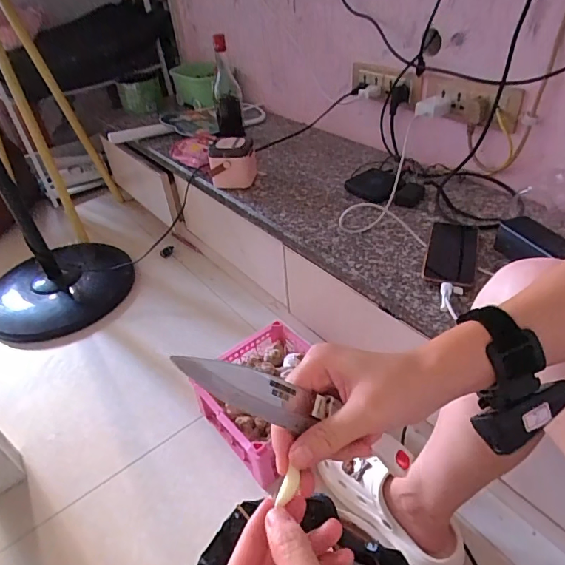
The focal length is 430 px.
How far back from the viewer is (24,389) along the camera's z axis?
976mm

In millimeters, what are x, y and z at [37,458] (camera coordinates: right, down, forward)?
(-474, 340, 836)

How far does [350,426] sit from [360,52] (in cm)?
101.7

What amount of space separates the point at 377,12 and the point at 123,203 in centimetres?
116.5

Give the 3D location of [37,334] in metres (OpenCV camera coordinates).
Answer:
(-0.626, 0.133, 1.103)

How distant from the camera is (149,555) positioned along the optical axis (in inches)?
26.98

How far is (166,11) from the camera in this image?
1652 millimetres

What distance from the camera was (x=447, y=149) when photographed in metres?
0.934

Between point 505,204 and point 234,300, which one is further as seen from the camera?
point 234,300

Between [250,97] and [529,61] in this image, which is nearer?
[529,61]

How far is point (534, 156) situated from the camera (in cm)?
80.8

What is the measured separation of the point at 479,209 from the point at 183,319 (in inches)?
29.10

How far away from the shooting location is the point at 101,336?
1072mm

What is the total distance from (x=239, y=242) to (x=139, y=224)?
0.694m

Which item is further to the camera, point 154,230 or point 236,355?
point 154,230

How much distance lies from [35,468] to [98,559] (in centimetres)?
23.4

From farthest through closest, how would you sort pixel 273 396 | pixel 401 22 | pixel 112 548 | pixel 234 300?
1. pixel 234 300
2. pixel 401 22
3. pixel 112 548
4. pixel 273 396

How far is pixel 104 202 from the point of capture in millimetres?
1715

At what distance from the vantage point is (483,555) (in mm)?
645

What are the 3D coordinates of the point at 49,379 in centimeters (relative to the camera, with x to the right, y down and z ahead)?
(-53.7, 22.2, 99.4)

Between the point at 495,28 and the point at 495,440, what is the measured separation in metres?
0.848

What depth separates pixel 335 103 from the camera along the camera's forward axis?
104.8 centimetres

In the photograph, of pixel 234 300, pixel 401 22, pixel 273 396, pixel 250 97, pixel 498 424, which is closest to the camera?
pixel 273 396
